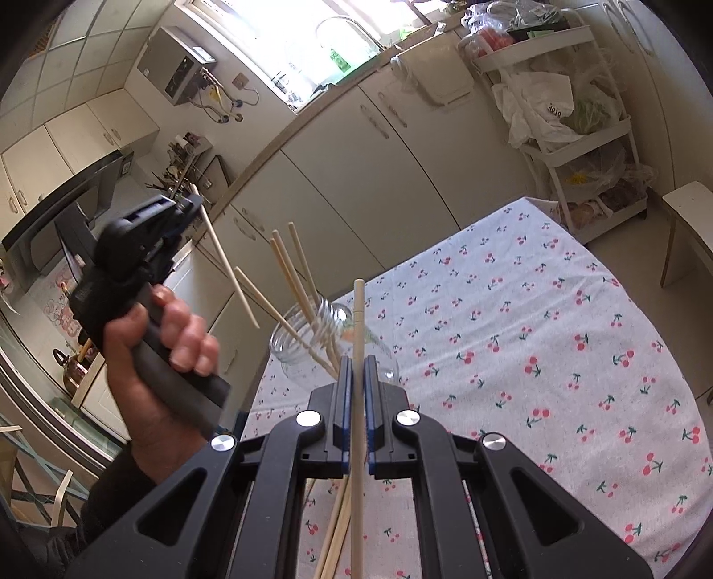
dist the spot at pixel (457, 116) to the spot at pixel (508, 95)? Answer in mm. Around 222 mm.
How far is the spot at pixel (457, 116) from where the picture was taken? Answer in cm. Around 68.2 cm.
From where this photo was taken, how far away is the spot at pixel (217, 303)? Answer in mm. Around 1287 mm.
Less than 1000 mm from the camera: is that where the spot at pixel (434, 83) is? Yes.
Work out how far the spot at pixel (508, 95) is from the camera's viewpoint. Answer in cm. Around 47.8 cm.
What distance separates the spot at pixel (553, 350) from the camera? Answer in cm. Around 17.7 cm.
